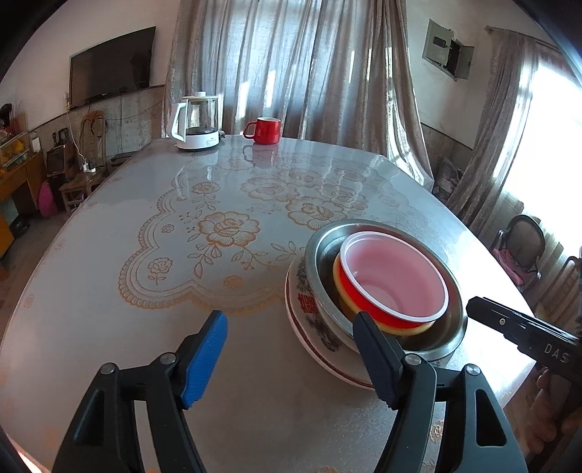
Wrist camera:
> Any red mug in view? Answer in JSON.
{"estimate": true}
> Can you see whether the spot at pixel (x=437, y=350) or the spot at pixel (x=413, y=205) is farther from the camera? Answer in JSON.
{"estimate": "spot at pixel (x=413, y=205)"}
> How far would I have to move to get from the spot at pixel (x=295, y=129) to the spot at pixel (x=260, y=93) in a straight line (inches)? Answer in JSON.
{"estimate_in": 17.1}
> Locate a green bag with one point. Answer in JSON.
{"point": null}
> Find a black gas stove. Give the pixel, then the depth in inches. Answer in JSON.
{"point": null, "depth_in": null}
